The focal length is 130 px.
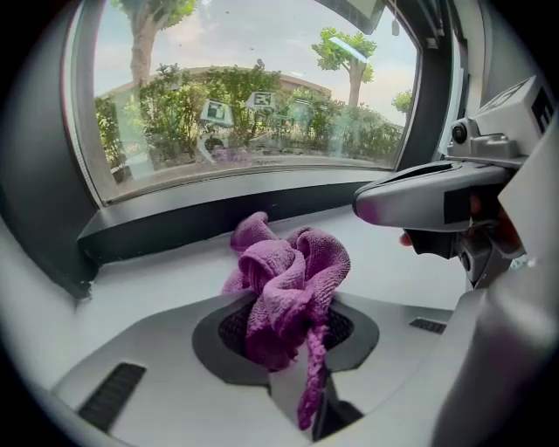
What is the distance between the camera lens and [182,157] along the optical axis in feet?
0.53

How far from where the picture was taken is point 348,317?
0.197 ft

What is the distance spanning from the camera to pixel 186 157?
164 millimetres

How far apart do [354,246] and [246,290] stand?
0.16 meters

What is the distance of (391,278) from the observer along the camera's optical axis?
0.14 m

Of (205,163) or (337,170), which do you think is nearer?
(205,163)

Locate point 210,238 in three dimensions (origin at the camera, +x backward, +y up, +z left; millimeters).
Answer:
(-156, -20, 89)

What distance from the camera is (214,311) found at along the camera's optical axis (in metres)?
0.07

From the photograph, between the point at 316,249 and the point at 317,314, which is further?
the point at 316,249

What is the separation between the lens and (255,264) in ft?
0.26

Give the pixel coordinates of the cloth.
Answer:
(284, 292)

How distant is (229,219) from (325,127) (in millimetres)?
264

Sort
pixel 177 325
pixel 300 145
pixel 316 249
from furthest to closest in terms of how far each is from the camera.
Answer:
1. pixel 300 145
2. pixel 316 249
3. pixel 177 325

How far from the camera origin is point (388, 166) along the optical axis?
420 mm

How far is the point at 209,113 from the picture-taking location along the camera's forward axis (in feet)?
0.47

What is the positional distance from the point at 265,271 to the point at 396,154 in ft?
2.16

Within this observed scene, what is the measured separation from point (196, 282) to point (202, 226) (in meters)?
0.06

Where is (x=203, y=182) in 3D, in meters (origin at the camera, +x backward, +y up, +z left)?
(-0.166, 0.057, 0.110)
